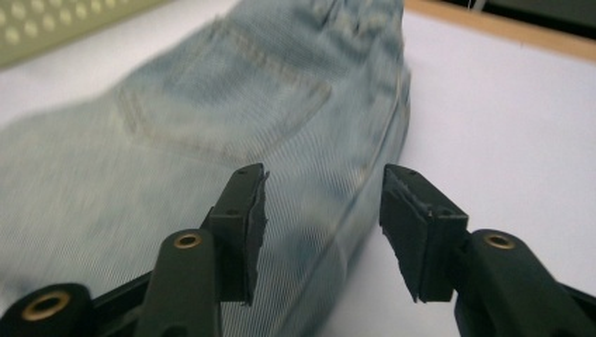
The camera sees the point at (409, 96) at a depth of ten inches.
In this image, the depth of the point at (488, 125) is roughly nine inches.
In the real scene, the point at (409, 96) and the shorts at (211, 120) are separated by six inches, point to point.
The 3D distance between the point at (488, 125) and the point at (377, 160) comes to four inches.
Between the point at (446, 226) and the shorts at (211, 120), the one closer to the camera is the point at (446, 226).
